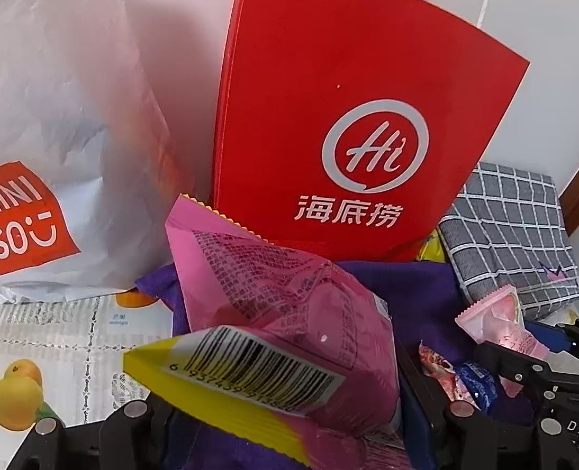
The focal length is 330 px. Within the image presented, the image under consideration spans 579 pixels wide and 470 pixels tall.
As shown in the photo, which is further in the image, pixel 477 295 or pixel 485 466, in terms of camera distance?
pixel 477 295

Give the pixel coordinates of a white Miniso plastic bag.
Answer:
[18,117]

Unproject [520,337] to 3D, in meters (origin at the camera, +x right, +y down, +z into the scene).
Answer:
(0.157, 0.066, 0.172)

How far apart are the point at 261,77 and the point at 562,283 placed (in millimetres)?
505

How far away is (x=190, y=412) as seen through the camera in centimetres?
6.4

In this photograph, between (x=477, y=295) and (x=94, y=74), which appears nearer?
(x=94, y=74)

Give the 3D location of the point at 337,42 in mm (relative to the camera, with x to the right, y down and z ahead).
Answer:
(27, -115, 167)

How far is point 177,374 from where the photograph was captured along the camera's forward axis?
6.5 centimetres

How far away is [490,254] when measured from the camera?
1.099 feet

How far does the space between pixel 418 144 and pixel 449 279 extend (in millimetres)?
174

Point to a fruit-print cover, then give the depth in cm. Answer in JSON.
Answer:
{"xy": [39, 360], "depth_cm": 19.9}

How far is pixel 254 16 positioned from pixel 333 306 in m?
0.158

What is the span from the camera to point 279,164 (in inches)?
9.01

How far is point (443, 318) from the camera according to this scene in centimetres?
31.6

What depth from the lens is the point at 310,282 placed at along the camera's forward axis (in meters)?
0.085

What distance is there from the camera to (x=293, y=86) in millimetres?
186

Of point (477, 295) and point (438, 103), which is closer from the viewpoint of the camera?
point (438, 103)

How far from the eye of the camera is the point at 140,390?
21.1 cm

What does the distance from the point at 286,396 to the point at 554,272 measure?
1.693 feet

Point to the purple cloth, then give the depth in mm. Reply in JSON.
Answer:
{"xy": [240, 466], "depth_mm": 182}
